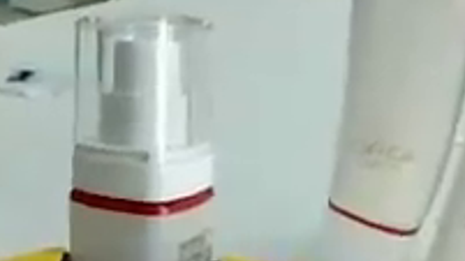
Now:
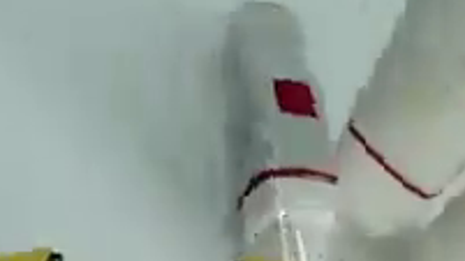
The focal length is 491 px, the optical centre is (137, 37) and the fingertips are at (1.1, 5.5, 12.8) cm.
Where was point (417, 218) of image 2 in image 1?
[410, 256]
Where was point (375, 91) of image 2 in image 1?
[339, 170]
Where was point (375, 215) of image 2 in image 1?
out of view
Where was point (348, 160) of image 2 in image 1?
[338, 234]
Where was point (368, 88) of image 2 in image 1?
[336, 173]
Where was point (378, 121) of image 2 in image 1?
[348, 190]
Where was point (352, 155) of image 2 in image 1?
[340, 228]
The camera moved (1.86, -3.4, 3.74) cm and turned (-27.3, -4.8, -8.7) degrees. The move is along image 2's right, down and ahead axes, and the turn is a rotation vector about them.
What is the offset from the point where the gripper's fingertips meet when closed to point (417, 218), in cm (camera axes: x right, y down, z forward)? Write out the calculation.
Same point in image 1: (410, 256)
Lens distortion: too large to triangulate
Estimated depth ≈ 13.7 cm
Right of the camera ≈ 9.4 cm
Down from the camera ≈ 6.1 cm
Offset = (right, down, depth) − fingertips = (9.4, 6.1, 13.7) − (1.1, 5.5, 12.8) = (8.3, 0.6, 0.9) cm
Between the fingers? no
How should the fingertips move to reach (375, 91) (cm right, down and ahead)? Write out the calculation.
Same point in image 1: (339, 170)
Lens distortion: too large to triangulate
Estimated depth ≈ 13.5 cm
Right of the camera ≈ 7.2 cm
Down from the camera ≈ 1.6 cm
Offset = (right, down, depth) − fingertips = (7.2, 1.6, 13.5) − (1.1, 5.5, 12.8) = (6.1, -3.9, 0.7) cm
Between the fingers? no
